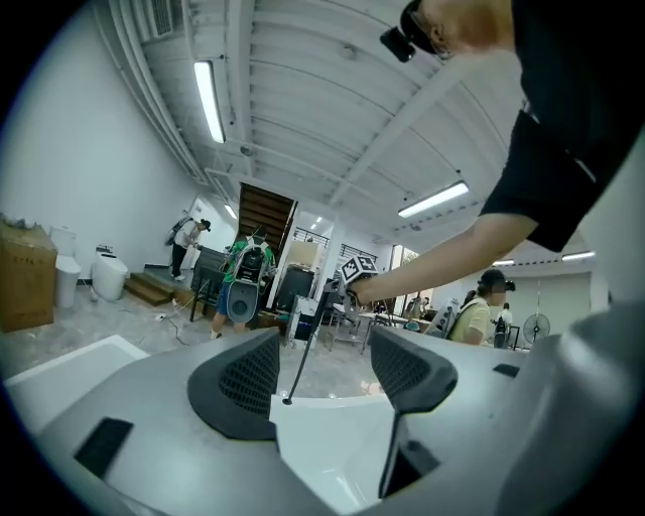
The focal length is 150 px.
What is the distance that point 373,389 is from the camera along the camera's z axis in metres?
1.493

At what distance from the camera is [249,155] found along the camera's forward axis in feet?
6.053

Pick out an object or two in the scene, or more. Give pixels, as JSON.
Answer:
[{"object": "hose", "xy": [316, 317]}]

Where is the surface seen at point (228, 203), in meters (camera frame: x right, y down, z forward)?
(-2.967, -1.582, 4.036)

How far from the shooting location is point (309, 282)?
123.08 inches

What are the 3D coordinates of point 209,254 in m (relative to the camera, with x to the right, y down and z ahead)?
(-2.192, -0.011, 2.451)

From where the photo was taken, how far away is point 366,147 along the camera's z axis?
173.1 centimetres

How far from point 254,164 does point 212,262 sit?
6.585 feet

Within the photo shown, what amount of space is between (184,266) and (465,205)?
680.9 centimetres

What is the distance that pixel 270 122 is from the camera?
160.8cm

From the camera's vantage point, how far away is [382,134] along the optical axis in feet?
4.577

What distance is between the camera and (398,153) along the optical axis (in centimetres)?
165.0

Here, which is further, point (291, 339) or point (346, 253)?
point (346, 253)

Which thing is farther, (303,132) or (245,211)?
(245,211)

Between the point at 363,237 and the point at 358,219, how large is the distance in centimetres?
224.5

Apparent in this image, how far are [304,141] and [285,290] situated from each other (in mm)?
2616

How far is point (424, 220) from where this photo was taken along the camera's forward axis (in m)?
2.902

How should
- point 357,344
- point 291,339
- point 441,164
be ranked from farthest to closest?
point 357,344, point 291,339, point 441,164
